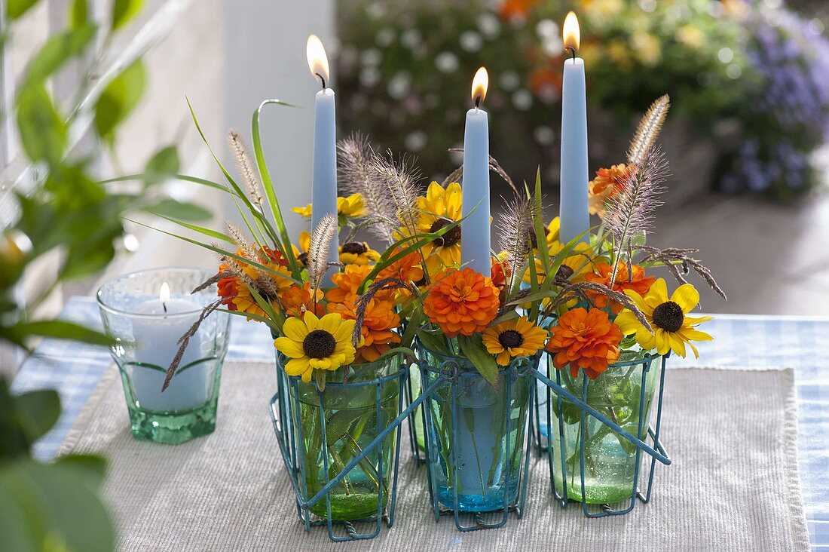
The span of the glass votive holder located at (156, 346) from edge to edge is 0.085 metres.
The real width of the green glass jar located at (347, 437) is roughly 0.067 metres.
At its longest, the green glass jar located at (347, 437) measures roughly 0.101 metres.
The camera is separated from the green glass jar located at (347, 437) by 0.954 metres.
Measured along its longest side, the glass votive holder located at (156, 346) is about 0.130 metres.
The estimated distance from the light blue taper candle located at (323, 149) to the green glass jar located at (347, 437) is 0.188 metres.
